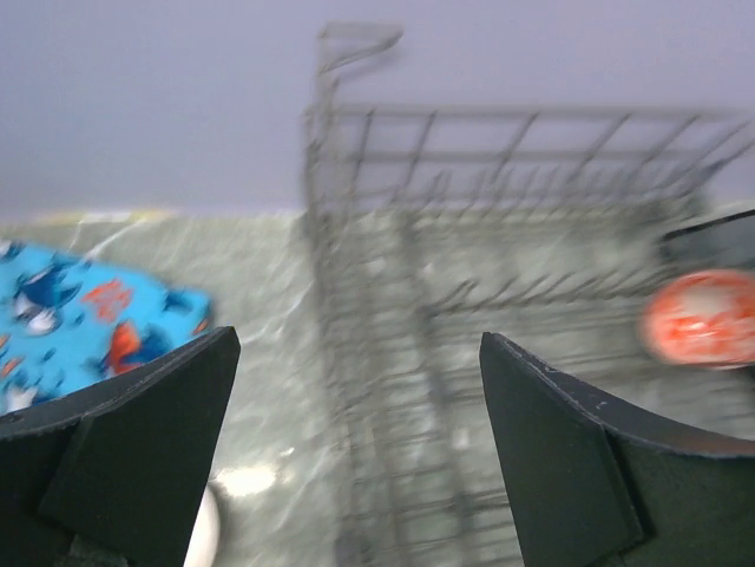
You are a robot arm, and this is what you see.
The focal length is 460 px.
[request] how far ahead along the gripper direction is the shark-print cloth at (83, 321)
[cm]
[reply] Roughly 15.9 cm ahead of the tips.
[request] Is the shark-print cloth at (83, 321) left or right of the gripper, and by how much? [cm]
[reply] My estimate is 26.7 cm left.
